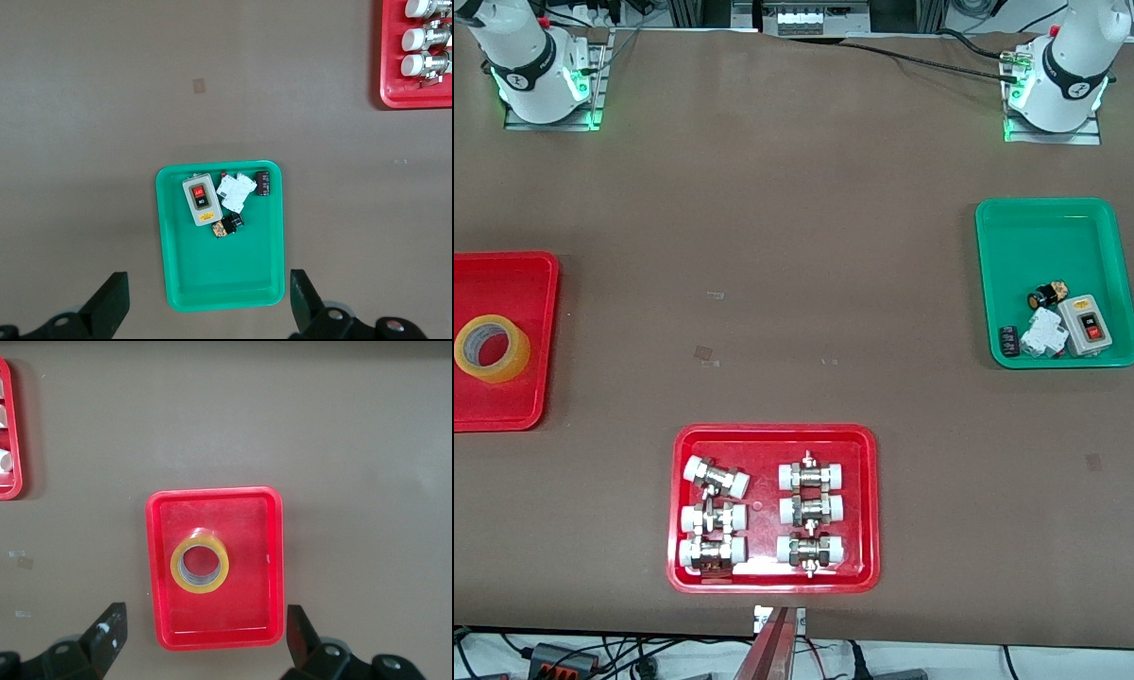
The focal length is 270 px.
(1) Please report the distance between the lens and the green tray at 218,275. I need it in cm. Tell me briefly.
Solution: Depth: 62.9 centimetres.
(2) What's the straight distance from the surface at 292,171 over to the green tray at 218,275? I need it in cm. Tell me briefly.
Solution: My estimate is 29.0 centimetres.
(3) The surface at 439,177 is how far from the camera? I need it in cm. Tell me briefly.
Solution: Somewhere near 61.8 centimetres.
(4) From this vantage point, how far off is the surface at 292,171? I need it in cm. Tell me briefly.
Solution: Looks like 60.2 centimetres.
